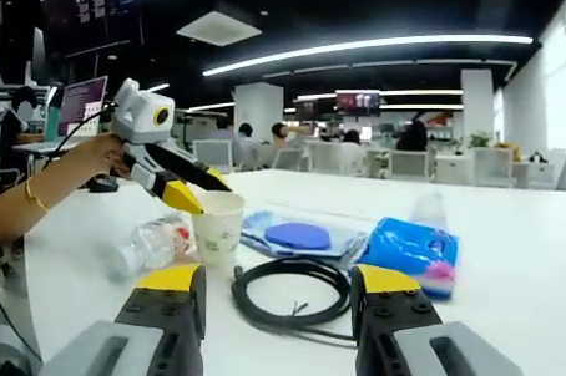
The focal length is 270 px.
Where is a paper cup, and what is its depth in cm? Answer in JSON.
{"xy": [217, 227], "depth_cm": 30.1}
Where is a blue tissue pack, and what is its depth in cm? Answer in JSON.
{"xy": [422, 252], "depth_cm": 25.0}
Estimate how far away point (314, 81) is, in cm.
520.3
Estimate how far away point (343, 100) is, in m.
3.49
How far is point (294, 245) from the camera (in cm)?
38.3
